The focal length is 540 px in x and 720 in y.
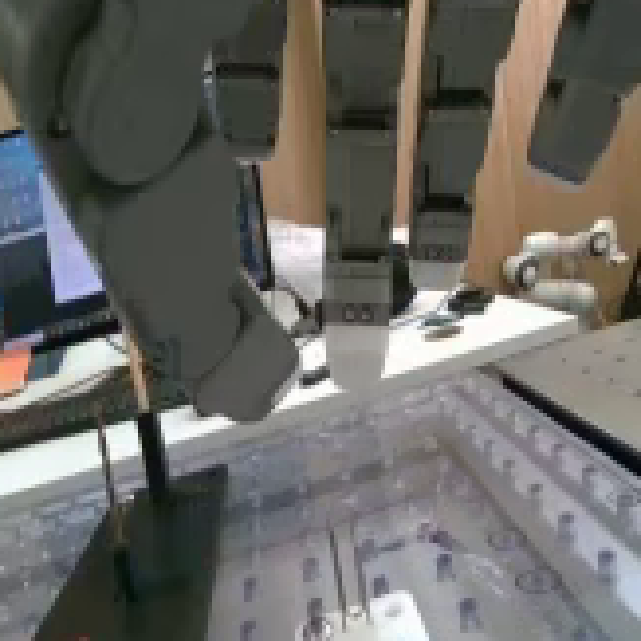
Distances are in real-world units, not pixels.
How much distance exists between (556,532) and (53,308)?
3.304 feet

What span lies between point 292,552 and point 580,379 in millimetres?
204

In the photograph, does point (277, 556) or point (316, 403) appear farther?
point (316, 403)

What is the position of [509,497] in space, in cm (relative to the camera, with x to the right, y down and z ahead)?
(8.1, 5.7, 23.0)

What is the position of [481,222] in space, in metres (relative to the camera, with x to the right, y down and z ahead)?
(0.792, -0.364, 2.626)

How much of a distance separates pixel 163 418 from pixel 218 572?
0.547 meters

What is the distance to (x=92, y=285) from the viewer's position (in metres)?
1.010

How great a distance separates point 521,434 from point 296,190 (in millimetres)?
2484

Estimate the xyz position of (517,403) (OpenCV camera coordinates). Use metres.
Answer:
(0.117, 0.037, 0.317)

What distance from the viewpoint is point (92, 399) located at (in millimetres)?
917

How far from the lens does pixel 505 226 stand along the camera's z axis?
2650mm

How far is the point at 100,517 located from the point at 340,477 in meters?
0.150

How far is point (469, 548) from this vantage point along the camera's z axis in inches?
8.08

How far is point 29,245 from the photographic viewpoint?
101.9 cm

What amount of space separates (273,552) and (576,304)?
2.593 meters

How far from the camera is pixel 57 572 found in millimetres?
273

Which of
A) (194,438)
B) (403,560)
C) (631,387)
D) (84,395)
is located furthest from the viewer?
(84,395)

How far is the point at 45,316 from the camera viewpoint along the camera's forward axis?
101.5 cm

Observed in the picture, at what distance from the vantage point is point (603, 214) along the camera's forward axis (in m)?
2.816

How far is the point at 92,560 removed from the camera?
0.256 meters

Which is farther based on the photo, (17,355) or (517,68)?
(517,68)

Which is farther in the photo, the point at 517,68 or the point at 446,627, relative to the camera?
the point at 517,68

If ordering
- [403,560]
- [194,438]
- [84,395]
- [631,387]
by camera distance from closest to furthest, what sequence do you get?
[403,560] → [631,387] → [194,438] → [84,395]
